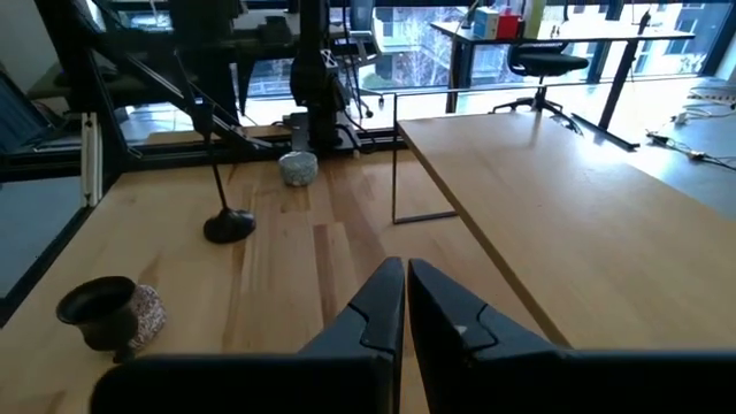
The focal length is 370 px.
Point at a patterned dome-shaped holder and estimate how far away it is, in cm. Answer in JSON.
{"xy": [146, 305], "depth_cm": 35.6}
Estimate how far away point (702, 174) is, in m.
2.58
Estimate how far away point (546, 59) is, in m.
2.76
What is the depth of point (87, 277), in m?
0.44
